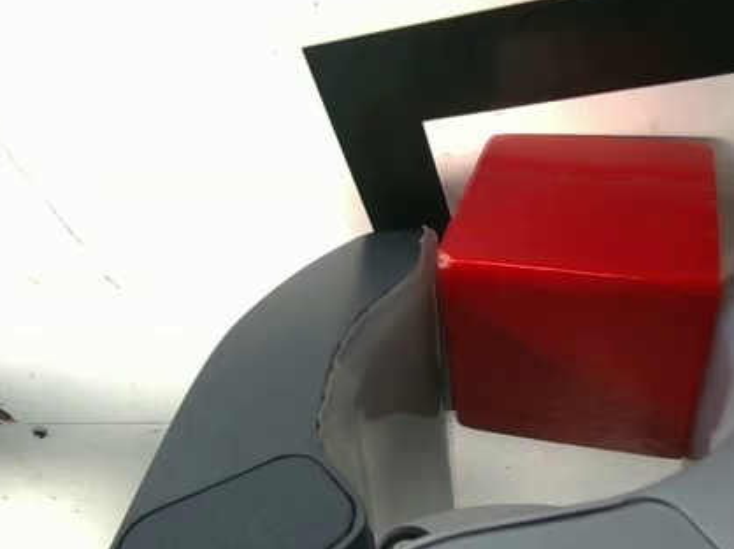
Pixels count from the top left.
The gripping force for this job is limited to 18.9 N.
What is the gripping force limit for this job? The gripping force limit is 18.9 N.
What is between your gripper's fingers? A red block.
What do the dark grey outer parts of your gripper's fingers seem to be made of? They seem to be made of plastic.
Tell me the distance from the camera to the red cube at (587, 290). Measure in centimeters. Around 9.5 cm.
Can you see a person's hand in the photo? No, there isn't one.
